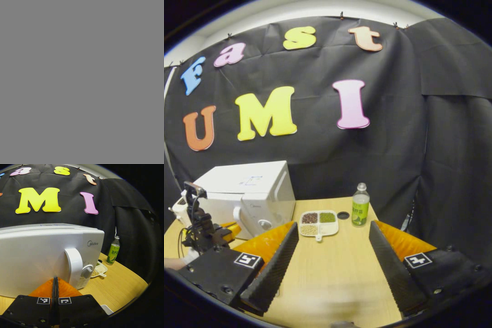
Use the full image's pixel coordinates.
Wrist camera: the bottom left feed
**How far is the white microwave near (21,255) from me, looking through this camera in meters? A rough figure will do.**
0.07 meters

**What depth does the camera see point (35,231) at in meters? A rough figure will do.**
0.08 meters

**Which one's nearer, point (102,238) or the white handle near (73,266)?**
the white handle near (73,266)

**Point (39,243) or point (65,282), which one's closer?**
point (39,243)

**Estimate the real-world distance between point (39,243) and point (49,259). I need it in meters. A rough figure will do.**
0.03 meters

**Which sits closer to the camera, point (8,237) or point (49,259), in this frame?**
point (8,237)

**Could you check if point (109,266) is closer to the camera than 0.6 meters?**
yes

